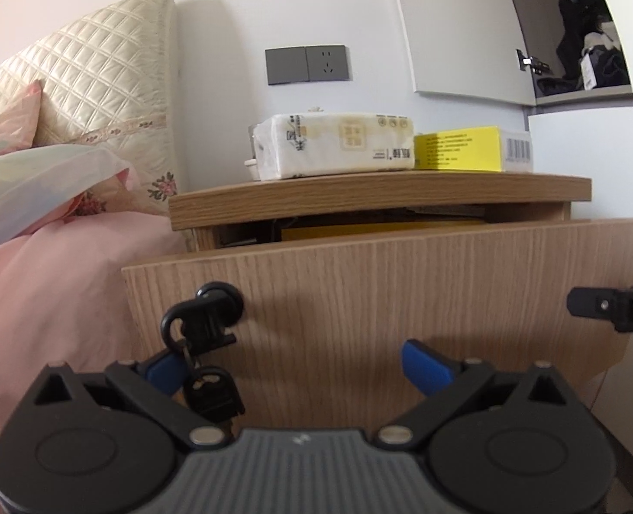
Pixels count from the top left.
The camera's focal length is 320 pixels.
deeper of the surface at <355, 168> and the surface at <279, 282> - the surface at <355, 168>
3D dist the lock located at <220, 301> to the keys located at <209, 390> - 3.9 cm
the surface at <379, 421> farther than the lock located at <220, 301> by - 2.6 cm
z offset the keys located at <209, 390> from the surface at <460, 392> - 4.8 cm
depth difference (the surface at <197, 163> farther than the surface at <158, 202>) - 10.5 cm
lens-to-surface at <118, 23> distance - 40.1 cm
